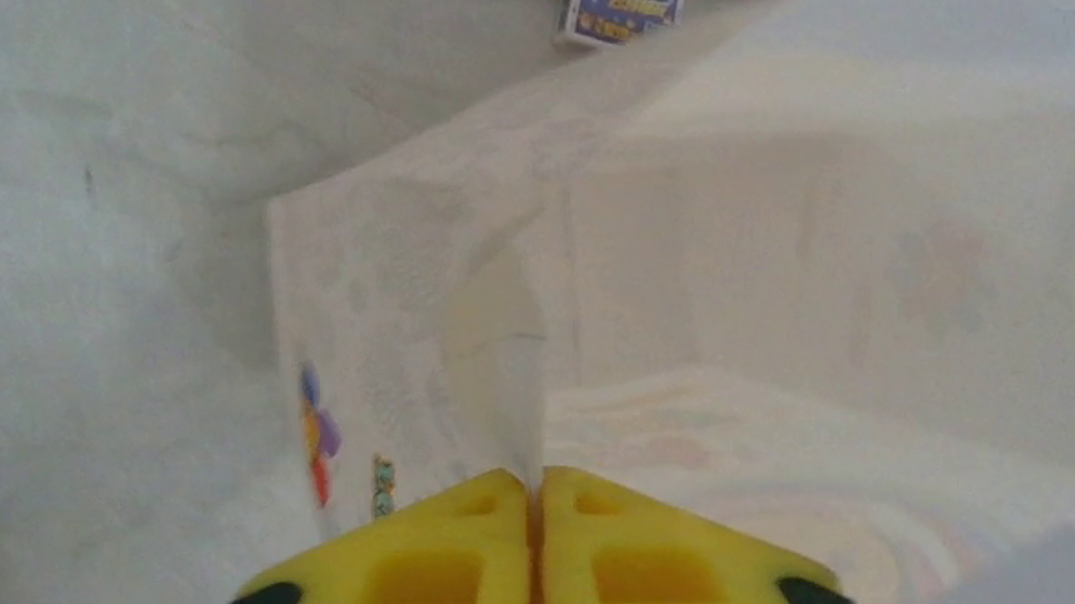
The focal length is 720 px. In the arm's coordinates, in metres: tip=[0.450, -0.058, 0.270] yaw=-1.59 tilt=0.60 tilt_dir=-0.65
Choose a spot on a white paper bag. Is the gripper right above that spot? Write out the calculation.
White paper bag: at (721, 250)
Going straight down, the gripper lands at: (325, 324)
Offset right in the image ~ 0.163 m
Offset up in the image ~ 0.032 m
Image right, in the arm's axes = (cos(yaw), sin(yaw)) = (cos(-1.59), sin(-1.59)) = (-0.019, -1.000)
Image up, in the arm's axes = (-sin(yaw), cos(yaw)) = (1.000, -0.019)
Move = offset right * image right + offset up * image up = 0.163 * (-0.019, -1.000) + 0.032 * (1.000, -0.019) = (0.029, -0.164) m
New position = tip + move = (0.450, -0.058) + (0.029, -0.164) = (0.479, -0.222) m
Length of the move = sqrt(0.029**2 + (-0.164)**2) = 0.167 m
Lined up (within 0.02 m)? 0.167 >= 0.02, so no
